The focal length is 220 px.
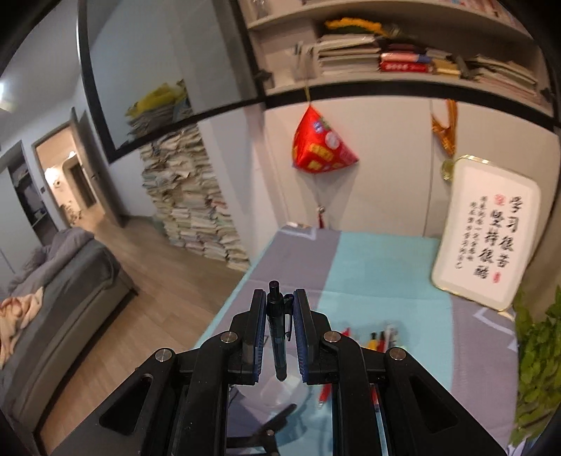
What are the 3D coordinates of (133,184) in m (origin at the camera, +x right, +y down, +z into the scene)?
(-1.718, -0.649, 2.066)

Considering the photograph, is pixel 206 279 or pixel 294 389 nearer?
pixel 294 389

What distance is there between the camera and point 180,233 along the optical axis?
1486 millimetres

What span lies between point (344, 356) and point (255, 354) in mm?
32

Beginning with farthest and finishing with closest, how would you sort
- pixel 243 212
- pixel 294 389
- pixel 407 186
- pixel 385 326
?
1. pixel 243 212
2. pixel 407 186
3. pixel 385 326
4. pixel 294 389

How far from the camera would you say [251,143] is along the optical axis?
648 millimetres

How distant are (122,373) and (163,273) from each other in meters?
0.810

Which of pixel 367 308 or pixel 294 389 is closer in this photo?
pixel 294 389

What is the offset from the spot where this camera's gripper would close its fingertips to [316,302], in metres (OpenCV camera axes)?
(0.066, 0.078, 0.248)

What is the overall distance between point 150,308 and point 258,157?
1.152 meters

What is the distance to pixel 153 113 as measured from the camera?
33.6cm

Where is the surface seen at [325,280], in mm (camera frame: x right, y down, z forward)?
(92, 80, 413)

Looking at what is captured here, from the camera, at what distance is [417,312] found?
11.77 inches

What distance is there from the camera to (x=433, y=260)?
368 mm

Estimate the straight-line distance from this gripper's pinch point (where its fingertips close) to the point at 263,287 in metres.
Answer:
0.313

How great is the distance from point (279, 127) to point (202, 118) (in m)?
0.279

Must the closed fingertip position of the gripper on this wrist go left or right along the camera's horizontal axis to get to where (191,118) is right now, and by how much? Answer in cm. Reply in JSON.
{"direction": "left", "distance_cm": 20.3}

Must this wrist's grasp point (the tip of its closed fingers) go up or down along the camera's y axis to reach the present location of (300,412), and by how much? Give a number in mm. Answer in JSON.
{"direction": "down", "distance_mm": 202}

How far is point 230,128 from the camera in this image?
0.640 m

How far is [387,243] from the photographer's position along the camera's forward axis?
446 mm

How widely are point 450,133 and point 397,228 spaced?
36.8cm

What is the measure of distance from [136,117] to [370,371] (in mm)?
494

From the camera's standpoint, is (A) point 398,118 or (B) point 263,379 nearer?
(B) point 263,379

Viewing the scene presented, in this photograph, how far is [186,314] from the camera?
3.564 ft

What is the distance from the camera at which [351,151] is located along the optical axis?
563 millimetres

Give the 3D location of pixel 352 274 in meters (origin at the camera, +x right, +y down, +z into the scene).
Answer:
(0.145, 0.069, 0.406)

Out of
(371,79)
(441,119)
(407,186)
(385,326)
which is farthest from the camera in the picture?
(407,186)
